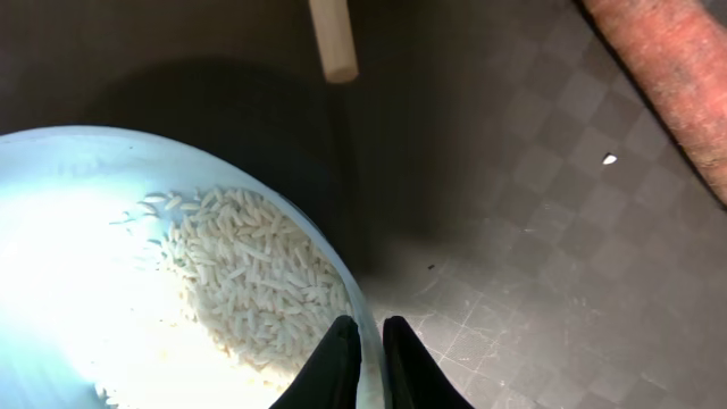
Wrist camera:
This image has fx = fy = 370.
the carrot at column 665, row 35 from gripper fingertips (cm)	10.7
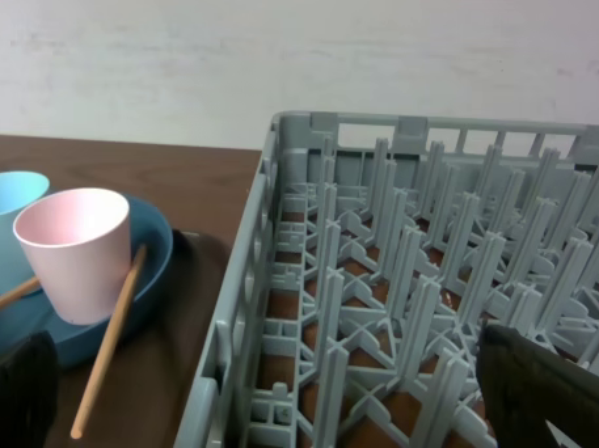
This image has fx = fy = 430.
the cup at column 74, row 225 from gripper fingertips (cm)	27.4
